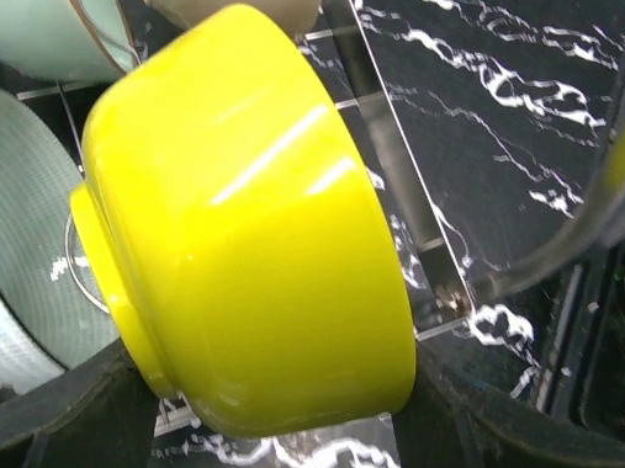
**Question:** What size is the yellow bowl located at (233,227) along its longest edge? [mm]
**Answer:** 84 millimeters.

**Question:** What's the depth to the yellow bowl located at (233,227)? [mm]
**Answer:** 93 millimeters.

